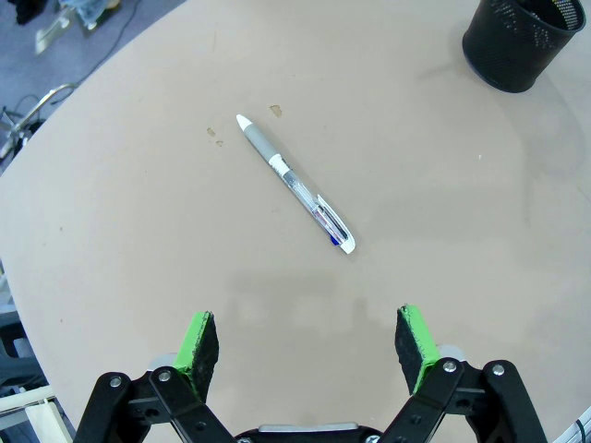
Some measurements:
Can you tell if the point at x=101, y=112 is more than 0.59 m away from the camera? no
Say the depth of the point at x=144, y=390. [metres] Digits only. 0.09
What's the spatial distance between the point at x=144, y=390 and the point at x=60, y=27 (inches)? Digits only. 96
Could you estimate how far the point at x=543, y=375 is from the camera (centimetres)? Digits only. 20
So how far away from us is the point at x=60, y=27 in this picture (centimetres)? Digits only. 149
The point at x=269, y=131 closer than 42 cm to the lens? yes
